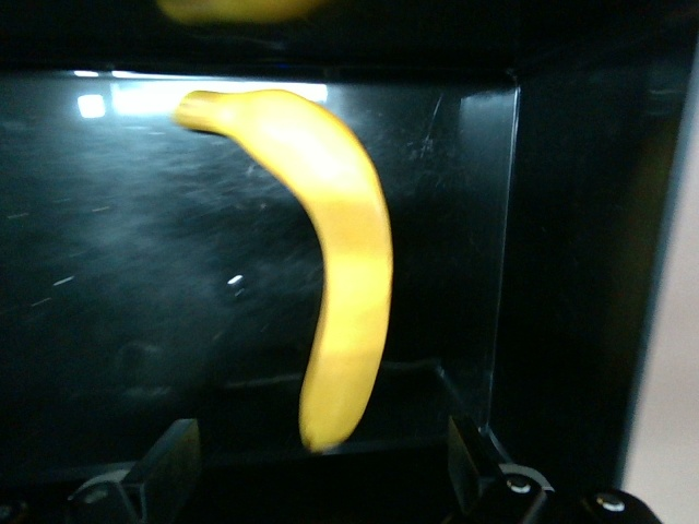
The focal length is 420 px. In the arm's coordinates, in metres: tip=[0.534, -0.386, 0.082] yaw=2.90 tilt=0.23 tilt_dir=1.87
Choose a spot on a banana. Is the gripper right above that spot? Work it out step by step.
Banana: pixel (292, 135)
Spot straight below the gripper: (319, 360)
Gap right in the image ≈ -0.008 m
Gap up in the image ≈ 0.109 m
Image right, in the arm's axes = (cos(yaw), sin(yaw)) = (cos(2.90), sin(2.90)) = (-0.971, 0.239)
Image up, in the arm's axes = (-sin(yaw), cos(yaw)) = (-0.239, -0.971)
Move = gap right × image right + gap up × image up = -0.008 × (-0.971, 0.239) + 0.109 × (-0.239, -0.971) = (-0.018, -0.108) m
Target = tip + move = (0.534, -0.386) + (-0.018, -0.108) = (0.516, -0.494) m
Length of the move = √((-0.018)² + (-0.108)²) = 0.109 m
Lined up (within 0.02 m)? 0.109 ≥ 0.02, so no
